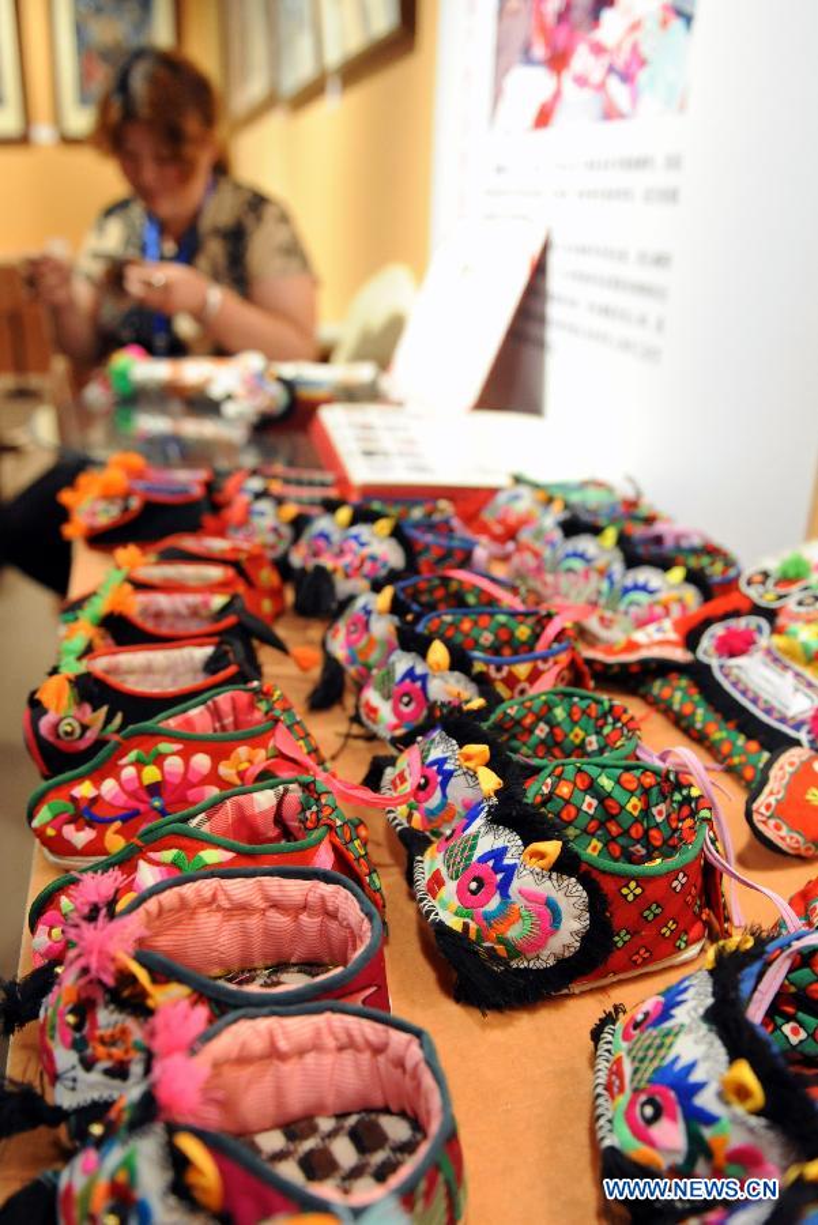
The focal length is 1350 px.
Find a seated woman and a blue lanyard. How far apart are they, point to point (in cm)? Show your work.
Seated woman: at (178, 236), depth: about 278.4 cm
Blue lanyard: at (178, 259), depth: about 276.9 cm
Offset across the image: about 5.1 cm
Depth offset = 278.4 - 276.9 = 1.5 cm
Total distance = sqrt(offset across the image^2 + depth offset^2) = sqrt(5.1^2 + 1.5^2) = 5.3 cm
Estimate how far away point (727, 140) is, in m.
1.62
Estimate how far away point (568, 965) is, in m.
1.15
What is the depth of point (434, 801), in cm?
125.1
